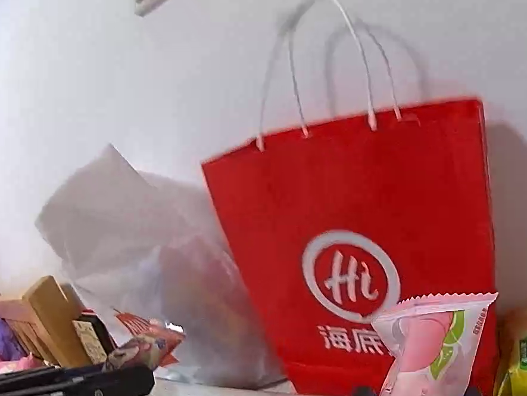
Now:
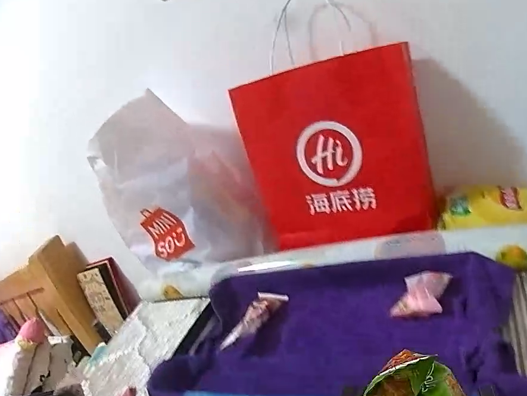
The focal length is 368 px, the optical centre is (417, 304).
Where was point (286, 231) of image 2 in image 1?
[294, 360]
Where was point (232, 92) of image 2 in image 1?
[207, 168]
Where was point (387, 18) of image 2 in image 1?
[444, 55]
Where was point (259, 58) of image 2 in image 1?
[257, 104]
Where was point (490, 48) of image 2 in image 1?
out of view
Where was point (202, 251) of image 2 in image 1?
[189, 368]
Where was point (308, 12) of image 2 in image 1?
[322, 40]
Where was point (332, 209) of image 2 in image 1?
[355, 348]
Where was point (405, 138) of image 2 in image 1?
[471, 275]
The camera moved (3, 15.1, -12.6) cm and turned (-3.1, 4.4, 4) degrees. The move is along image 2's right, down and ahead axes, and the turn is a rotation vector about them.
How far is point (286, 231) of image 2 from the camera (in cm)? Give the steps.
In image 1: (294, 360)
Lens distortion: too large to triangulate
Depth by eye ~ 49.0 cm
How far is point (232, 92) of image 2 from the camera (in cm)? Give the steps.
In image 1: (207, 168)
Lens distortion: too large to triangulate
Depth by eye ~ 35.8 cm
